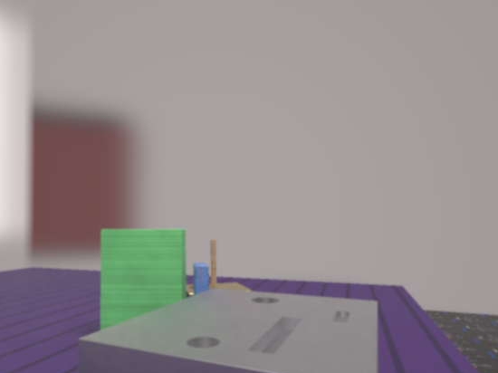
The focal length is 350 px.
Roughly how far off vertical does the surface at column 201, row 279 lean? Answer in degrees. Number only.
0
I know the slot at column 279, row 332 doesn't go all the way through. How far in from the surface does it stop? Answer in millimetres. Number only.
9
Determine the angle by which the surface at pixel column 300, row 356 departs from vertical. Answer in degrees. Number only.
90
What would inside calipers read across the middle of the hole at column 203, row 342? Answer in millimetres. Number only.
20
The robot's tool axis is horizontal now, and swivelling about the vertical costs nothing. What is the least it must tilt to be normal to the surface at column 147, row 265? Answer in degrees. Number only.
0
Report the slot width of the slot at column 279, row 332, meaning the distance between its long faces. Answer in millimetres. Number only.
15
